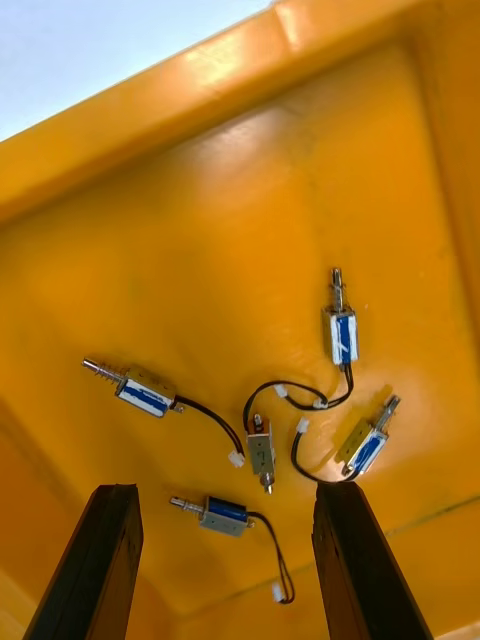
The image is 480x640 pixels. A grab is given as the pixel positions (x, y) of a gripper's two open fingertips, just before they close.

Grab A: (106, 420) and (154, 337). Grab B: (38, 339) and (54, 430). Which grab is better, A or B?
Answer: A

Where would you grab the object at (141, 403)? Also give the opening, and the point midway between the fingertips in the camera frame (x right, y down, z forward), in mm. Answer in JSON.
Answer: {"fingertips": [[112, 405], [144, 352]], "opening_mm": 38, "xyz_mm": [-58, 39, 220]}

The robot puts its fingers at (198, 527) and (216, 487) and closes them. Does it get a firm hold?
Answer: Yes

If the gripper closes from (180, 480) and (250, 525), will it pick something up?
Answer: Yes

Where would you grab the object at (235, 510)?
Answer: [[200, 529], [227, 486]]

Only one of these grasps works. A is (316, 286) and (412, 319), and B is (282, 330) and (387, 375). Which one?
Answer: B

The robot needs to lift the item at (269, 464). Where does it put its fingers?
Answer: [[299, 344], [369, 379]]

